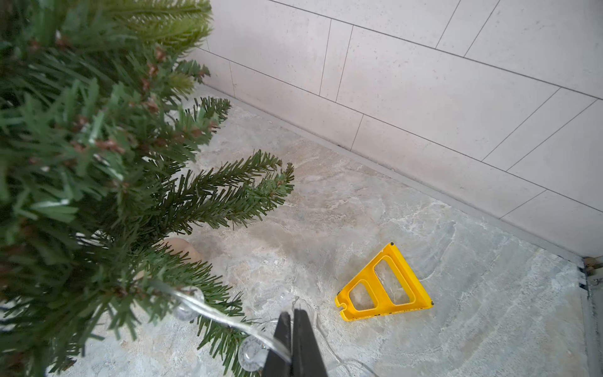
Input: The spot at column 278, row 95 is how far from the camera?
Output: It's roughly 0.494 metres from the lens.
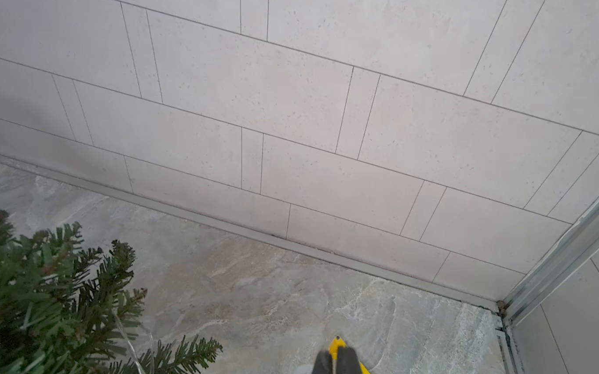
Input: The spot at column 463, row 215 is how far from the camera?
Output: It's roughly 0.466 metres from the lens.
